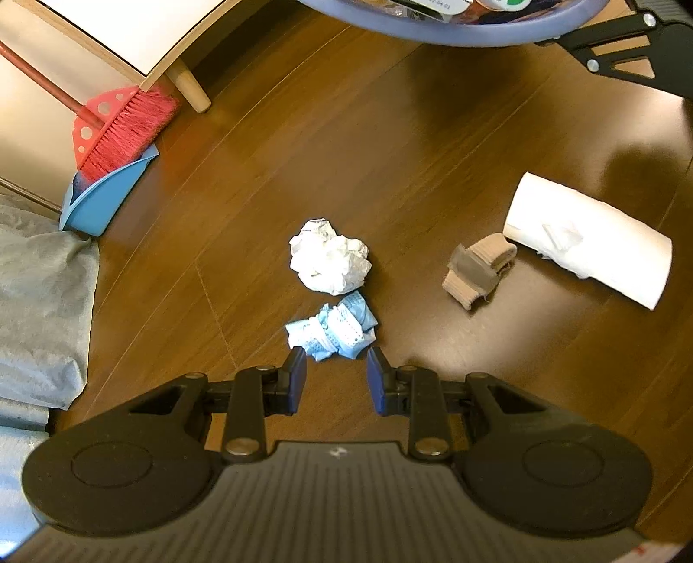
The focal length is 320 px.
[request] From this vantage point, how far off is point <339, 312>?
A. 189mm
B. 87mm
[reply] A.
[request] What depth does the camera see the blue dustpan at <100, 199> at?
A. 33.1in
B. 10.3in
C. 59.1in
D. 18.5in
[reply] D.
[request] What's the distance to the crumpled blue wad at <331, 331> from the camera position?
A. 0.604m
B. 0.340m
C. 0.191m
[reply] C.
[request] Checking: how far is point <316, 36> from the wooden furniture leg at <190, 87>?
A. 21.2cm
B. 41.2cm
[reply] A.
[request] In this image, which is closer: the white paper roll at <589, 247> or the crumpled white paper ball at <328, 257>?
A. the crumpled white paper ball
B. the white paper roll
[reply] B.
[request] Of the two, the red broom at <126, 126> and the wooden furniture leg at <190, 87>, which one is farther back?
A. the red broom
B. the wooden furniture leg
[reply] A.
